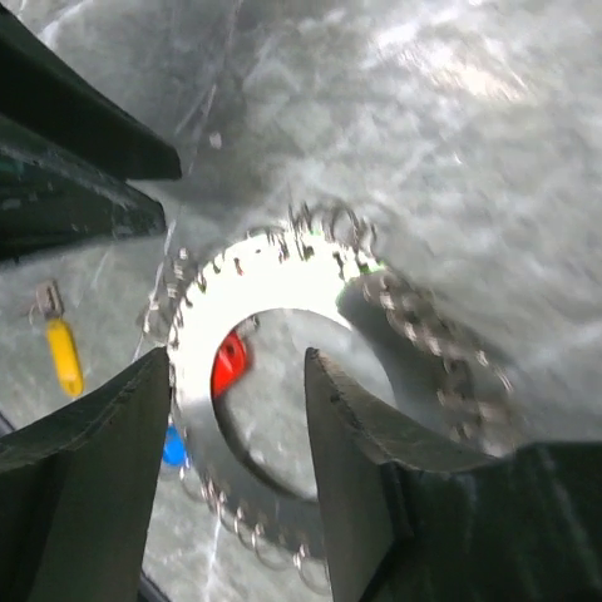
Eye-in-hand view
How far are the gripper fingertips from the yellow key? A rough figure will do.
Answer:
18 cm
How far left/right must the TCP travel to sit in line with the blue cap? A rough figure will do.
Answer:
left: 4 cm
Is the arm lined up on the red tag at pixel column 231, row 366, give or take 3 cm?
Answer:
no
